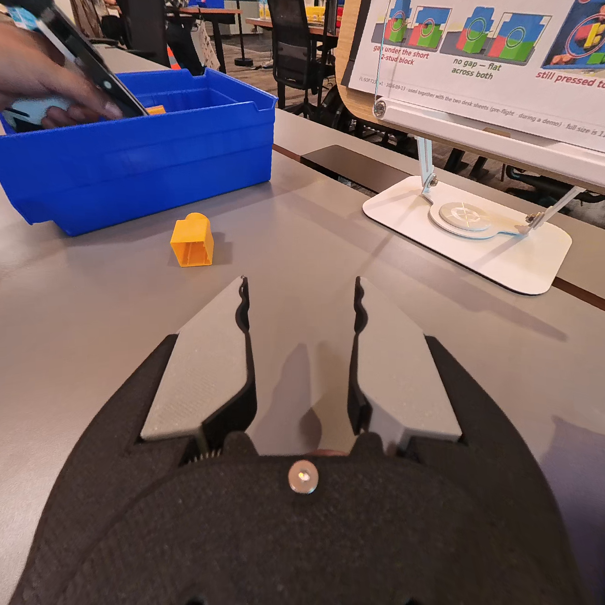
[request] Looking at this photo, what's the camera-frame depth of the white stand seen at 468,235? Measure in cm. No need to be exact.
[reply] 30
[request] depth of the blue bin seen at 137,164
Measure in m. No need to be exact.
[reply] 0.27
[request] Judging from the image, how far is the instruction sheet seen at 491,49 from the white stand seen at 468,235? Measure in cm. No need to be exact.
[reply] 17
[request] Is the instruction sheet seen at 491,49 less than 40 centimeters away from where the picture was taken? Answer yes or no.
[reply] Yes
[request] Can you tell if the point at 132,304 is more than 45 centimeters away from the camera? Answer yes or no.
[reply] No
